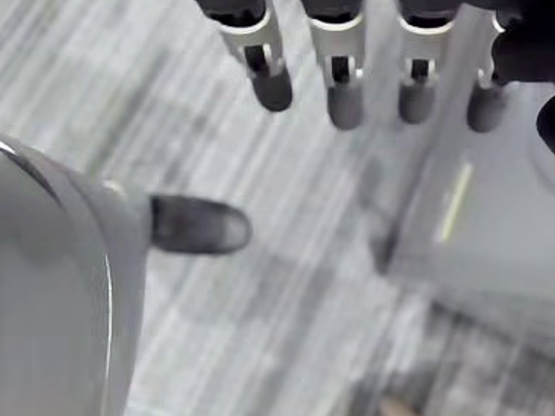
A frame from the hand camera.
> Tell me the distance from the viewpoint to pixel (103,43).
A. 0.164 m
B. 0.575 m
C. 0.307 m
B
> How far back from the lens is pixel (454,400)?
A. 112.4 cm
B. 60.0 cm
B
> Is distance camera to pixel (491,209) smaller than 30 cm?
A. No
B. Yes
A
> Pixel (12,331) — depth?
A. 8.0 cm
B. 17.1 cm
B
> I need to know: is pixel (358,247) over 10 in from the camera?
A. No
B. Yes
B
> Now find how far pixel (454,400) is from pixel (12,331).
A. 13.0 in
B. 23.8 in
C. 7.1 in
B
